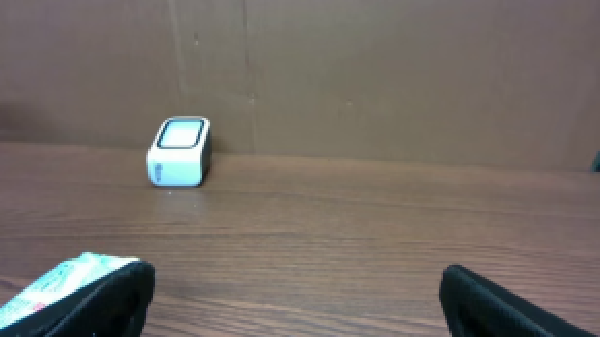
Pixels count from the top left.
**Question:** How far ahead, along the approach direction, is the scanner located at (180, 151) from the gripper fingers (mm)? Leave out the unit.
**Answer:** 387

